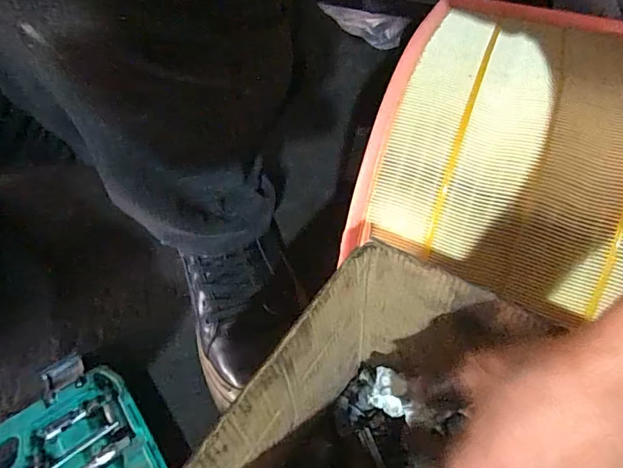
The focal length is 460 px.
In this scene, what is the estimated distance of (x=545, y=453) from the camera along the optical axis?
0.187 m

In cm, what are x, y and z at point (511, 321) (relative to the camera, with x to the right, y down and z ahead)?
(11.5, 5.0, 26.1)

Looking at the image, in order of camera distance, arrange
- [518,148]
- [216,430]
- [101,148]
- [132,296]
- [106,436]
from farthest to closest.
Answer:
[132,296]
[101,148]
[106,436]
[518,148]
[216,430]

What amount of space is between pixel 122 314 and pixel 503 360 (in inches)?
15.81

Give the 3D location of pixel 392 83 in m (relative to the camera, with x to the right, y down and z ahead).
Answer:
(0.061, -0.113, 0.334)

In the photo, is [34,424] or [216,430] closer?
[216,430]

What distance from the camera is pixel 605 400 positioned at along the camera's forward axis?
0.562 ft

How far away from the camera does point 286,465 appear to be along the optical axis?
364 mm

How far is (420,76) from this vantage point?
34.4 centimetres

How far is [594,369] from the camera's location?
17.4 centimetres

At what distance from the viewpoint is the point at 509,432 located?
0.197m

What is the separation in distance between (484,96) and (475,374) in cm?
20.5

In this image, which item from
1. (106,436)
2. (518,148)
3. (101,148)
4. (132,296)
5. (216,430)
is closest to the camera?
(216,430)

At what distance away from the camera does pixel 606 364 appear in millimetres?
170

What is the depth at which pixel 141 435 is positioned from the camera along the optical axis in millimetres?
390

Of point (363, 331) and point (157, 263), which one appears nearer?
point (363, 331)

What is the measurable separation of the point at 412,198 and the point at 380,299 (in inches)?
3.08

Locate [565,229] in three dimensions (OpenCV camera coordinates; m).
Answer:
(0.173, -0.003, 0.301)

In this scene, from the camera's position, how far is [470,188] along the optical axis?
0.321m

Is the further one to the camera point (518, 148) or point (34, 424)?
point (34, 424)

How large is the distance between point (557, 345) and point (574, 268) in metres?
0.137

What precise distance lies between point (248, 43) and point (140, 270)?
0.286 m

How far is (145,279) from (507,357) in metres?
0.410
